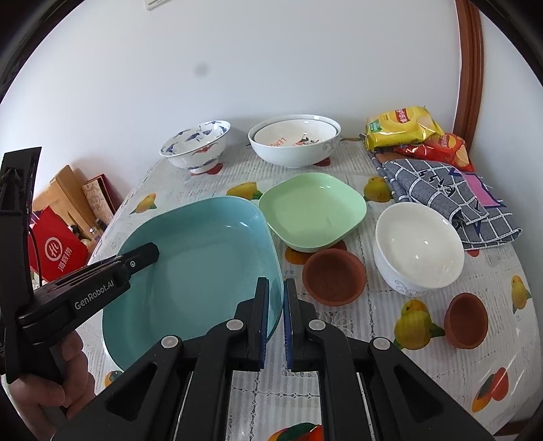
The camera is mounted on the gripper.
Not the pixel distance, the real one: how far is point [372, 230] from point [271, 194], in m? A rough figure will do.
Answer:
0.17
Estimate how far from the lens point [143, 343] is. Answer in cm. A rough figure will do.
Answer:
12
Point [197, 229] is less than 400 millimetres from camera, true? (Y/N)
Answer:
Y
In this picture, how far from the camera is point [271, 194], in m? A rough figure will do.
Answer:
0.33
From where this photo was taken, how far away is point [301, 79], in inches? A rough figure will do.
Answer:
16
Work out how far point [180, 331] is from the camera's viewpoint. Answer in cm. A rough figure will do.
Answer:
14
